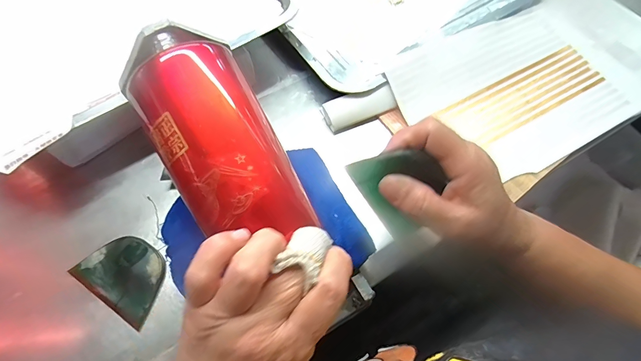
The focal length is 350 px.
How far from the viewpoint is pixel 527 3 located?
485mm

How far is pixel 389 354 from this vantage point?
0.31 meters

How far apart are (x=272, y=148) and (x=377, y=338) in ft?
0.76

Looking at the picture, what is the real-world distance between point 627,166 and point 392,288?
87.0 centimetres

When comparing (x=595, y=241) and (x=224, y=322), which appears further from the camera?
(x=595, y=241)

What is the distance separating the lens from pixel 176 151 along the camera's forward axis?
23.5 centimetres

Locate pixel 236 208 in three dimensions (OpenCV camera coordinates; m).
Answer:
(-0.054, 0.018, 0.226)

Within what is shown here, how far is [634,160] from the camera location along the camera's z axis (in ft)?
2.81

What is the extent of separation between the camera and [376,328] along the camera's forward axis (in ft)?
1.20

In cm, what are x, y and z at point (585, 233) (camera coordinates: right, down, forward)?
(81.6, 16.2, 108.4)

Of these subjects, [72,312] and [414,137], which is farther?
[72,312]

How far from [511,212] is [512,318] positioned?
71mm

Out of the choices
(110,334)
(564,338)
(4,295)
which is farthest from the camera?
(4,295)

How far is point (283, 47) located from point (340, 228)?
0.26m

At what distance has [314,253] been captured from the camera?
19.8cm

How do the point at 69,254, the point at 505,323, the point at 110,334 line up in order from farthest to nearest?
the point at 69,254, the point at 110,334, the point at 505,323

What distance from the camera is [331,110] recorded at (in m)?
0.37

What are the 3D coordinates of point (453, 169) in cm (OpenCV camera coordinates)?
(8.7, -0.7, 23.1)

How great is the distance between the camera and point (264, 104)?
0.40 metres

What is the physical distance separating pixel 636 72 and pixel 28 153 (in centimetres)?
65.3

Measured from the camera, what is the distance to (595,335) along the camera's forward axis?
0.20 meters

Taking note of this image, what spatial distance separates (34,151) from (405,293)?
0.36 m

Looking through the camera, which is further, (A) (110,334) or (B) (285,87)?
(B) (285,87)
